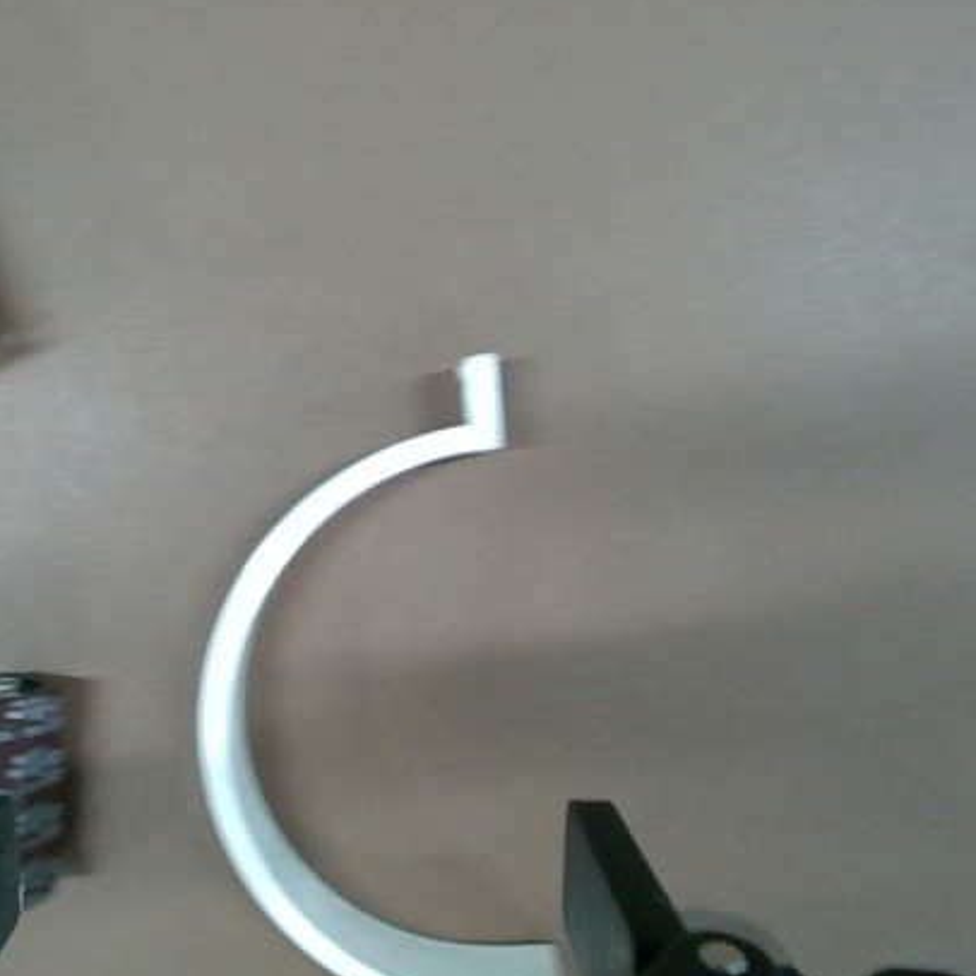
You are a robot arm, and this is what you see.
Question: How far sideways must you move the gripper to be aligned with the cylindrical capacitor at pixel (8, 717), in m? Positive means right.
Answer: -0.082

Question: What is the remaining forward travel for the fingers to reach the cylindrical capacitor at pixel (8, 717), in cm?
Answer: 8.7

